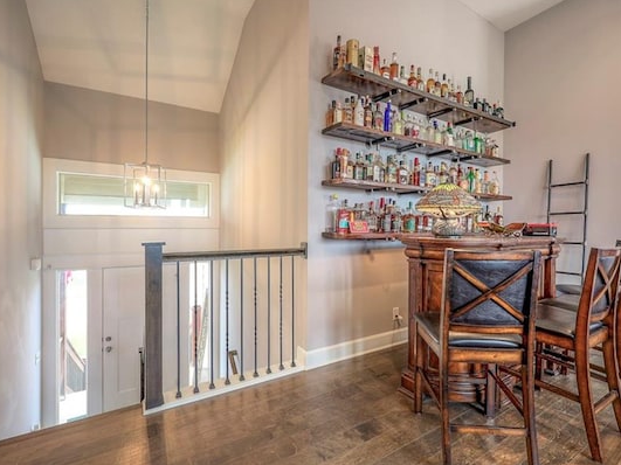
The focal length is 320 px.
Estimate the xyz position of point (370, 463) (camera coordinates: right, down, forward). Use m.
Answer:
(0.28, 1.06, 1.48)

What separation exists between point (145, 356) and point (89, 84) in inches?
166

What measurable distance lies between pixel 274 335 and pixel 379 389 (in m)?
1.31

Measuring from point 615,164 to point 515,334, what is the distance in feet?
9.62

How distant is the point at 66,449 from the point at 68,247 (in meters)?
3.59

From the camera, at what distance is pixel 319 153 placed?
2.55m

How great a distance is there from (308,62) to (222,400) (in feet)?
8.16

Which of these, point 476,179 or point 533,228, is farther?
point 476,179

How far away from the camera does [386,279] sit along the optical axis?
116 inches

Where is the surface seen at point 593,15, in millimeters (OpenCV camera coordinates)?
(2948, -2255, 3151)

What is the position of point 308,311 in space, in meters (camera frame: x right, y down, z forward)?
(-0.01, 0.63, 2.56)

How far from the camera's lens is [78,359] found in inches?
189

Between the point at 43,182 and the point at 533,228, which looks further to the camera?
the point at 43,182

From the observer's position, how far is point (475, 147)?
324 centimetres

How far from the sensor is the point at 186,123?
16.9ft

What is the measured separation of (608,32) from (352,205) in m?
3.20

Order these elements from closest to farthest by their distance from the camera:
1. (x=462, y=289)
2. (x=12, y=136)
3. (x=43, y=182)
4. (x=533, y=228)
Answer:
(x=462, y=289) < (x=533, y=228) < (x=12, y=136) < (x=43, y=182)

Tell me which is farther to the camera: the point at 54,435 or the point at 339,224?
the point at 339,224

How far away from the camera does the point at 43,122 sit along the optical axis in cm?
425

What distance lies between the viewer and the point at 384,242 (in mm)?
2926

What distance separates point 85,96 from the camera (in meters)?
4.52

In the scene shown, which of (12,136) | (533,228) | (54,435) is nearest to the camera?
(54,435)

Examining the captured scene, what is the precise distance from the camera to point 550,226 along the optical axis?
2.20 m
